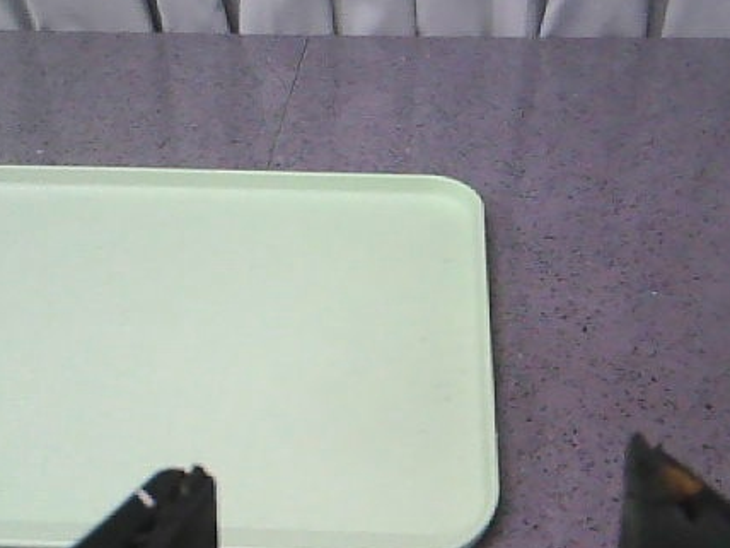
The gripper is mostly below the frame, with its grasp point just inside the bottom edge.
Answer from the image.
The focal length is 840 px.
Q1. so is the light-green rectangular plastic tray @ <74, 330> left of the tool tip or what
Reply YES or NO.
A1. YES

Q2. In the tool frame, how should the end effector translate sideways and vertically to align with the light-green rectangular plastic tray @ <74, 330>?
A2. 0.165 m to the left and 0.093 m down

